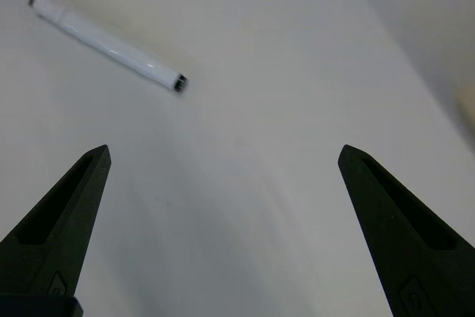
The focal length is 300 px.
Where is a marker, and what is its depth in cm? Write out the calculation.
Location: (108, 45)
Edge pixels: (102, 53), (112, 33)
Size in pixels = √((112 - 102)² + (53 - 33)²) = 22 px
True size ≈ 2.0 cm
Depth = focal length × true size / size in pixels = 300 × 2.0 / 22 = 27.3 cm
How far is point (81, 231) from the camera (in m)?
0.097
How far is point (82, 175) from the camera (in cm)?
10.6
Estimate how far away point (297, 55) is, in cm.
26.6
